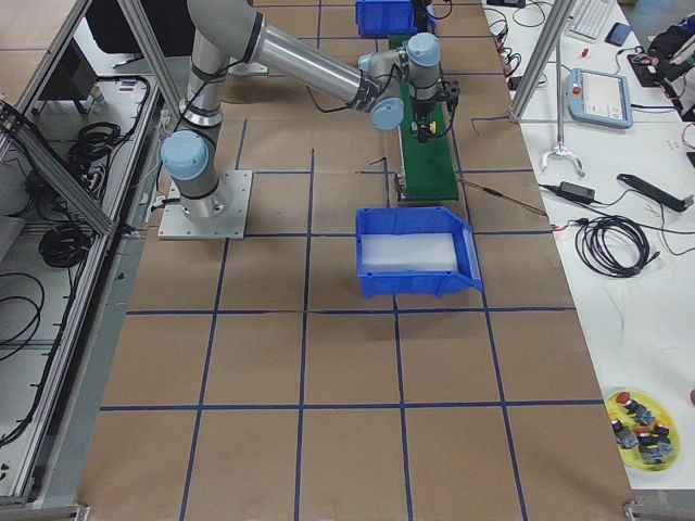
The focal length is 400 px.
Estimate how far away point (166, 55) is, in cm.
120.9
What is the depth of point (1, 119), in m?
1.369
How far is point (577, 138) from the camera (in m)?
1.465
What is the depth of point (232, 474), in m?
0.876
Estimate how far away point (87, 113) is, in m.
2.383
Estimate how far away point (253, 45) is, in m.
0.754
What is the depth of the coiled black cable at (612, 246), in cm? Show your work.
Real size ≈ 22.5 cm
Opposite edges: (576, 252), (648, 241)
Apparent size = √((648 − 576)² + (252 − 241)²) = 73 px
Distance = focal length × real size / apparent size = 400 × 22.5 / 73 = 123.3 cm
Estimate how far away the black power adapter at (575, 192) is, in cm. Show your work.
Real size ≈ 11.5 cm
Opposite edges: (558, 187), (592, 196)
Apparent size = √((592 − 558)² + (196 − 187)²) = 35 px
Distance = focal length × real size / apparent size = 400 × 11.5 / 35 = 131.4 cm
